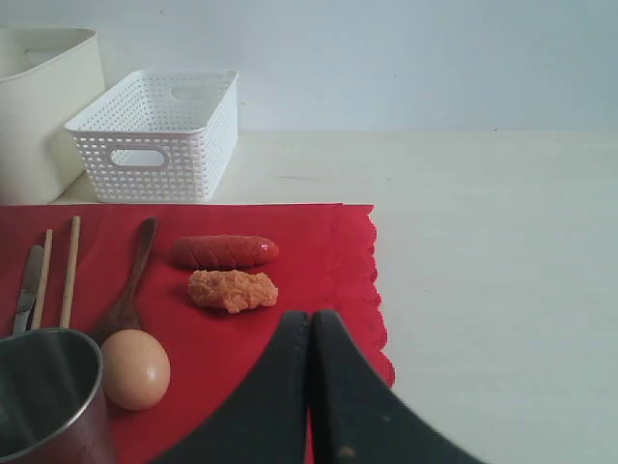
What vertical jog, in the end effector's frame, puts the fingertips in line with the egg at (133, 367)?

The up/down move of the end effector in its own frame that lines it up with the egg at (133, 367) is 4.5 inches down.

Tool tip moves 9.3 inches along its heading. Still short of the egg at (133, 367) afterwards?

No.

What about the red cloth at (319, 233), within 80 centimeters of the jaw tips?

Yes.

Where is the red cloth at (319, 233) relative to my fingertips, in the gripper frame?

Go 0.5 inches to the right, 4.0 inches down and 12.4 inches forward.

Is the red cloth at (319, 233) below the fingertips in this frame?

No.

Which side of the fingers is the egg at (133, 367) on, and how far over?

Approximately 4.1 inches to the left.

